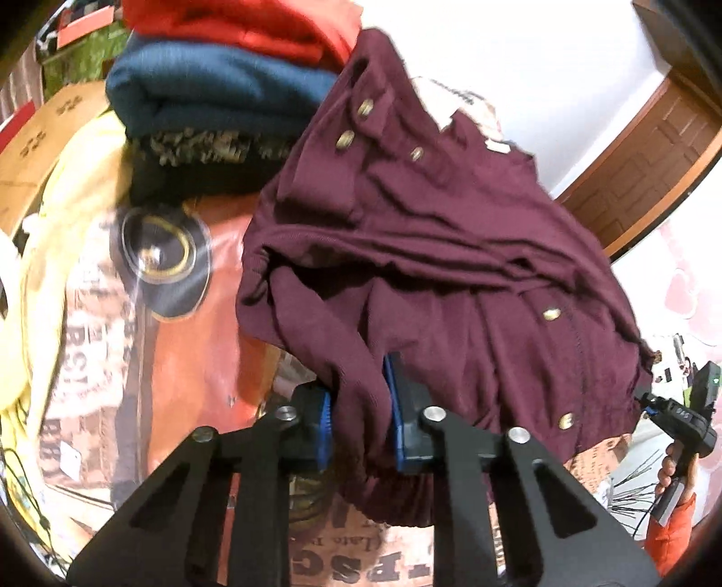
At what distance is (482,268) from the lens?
0.19 metres

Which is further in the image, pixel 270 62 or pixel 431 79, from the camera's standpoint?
pixel 431 79

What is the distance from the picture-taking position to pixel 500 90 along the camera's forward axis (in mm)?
1192

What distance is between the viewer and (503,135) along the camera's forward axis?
1.50m

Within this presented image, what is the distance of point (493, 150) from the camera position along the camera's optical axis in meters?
0.36

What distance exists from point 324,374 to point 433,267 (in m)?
0.11

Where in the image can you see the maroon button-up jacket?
[433,253]

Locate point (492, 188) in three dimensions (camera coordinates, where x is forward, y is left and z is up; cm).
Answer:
(28.0, -15.0, 12.0)

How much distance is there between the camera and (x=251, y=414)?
20.0 centimetres

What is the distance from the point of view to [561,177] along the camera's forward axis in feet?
5.87

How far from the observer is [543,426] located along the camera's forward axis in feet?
0.46

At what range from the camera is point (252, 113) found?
171 millimetres

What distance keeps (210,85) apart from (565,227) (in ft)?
1.29

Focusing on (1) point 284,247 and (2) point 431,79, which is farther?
(2) point 431,79

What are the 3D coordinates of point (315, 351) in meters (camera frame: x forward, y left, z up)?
(0.099, 0.017, -0.021)

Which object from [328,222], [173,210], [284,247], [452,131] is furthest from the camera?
[452,131]

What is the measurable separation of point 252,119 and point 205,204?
0.392 ft

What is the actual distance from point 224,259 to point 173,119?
138mm
